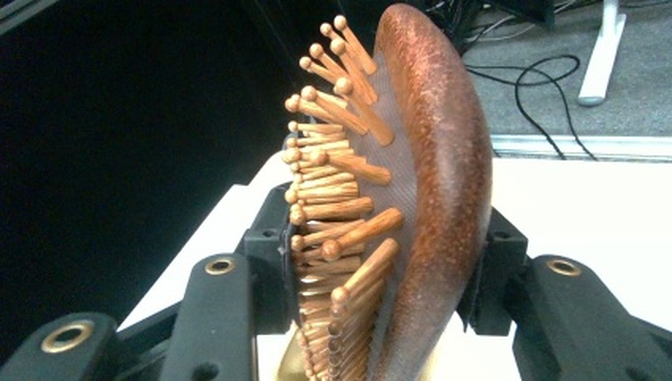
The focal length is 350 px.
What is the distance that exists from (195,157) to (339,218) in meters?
1.214

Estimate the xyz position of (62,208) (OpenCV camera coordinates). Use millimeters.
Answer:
(-732, 50, 918)

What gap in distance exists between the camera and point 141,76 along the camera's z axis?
1.027 m

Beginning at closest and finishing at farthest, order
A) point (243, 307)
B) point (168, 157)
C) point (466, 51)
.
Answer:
point (243, 307), point (168, 157), point (466, 51)

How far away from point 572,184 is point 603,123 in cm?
99.3

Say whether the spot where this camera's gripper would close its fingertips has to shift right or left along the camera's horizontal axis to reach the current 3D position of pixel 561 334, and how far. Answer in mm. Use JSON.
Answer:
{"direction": "right", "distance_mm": 30}

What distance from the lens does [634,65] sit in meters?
1.152

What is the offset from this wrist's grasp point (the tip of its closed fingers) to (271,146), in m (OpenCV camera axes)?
(-0.275, -0.187, 1.333)

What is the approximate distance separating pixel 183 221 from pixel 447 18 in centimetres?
135.4

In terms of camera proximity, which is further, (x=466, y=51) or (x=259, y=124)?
(x=466, y=51)

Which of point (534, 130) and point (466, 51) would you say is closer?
point (534, 130)

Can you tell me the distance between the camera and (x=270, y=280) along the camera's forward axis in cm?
8.2

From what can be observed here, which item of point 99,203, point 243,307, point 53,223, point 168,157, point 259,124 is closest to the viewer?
point 243,307

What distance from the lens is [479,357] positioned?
0.754 feet

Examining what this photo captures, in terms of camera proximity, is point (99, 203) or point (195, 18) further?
point (195, 18)

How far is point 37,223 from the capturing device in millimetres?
881

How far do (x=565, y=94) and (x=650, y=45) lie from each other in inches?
12.74

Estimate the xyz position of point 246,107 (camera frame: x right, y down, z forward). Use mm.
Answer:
(-342, -318, 1324)

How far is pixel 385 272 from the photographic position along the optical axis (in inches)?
3.00

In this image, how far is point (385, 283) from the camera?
0.254 feet

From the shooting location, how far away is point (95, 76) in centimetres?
93.7

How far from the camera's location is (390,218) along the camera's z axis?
0.078 metres

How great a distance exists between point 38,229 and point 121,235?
0.196 m

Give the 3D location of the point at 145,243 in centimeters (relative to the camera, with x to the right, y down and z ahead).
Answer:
(-60.5, 17.1, 109.1)

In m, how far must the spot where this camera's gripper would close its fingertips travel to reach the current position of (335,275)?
0.031

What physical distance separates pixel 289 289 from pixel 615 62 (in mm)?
1564

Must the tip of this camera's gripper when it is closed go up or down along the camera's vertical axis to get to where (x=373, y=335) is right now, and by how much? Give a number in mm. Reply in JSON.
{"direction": "down", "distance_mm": 29}
